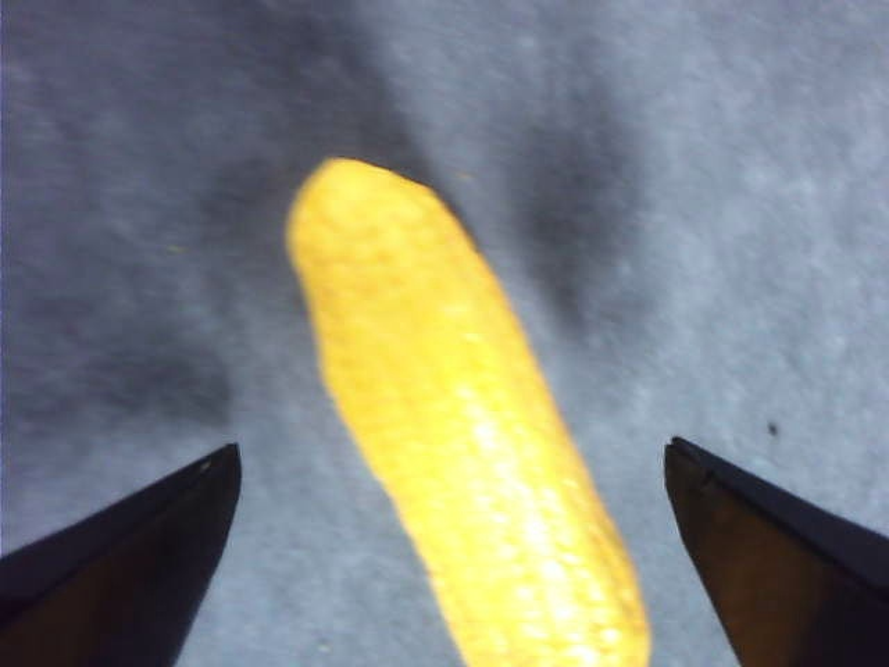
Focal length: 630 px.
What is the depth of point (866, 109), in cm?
18.5
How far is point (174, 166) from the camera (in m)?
0.139
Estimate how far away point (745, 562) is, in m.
0.104
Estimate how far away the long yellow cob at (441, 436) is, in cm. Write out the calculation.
Real size ≈ 4.2 cm
Endpoints: (372, 471), (546, 384)
Size in the image = √((546 - 372)² + (471 - 384)²) = 195 px
Distance = focal length × real size / size in the image = 630 × 4.2 / 195 = 13.6 cm
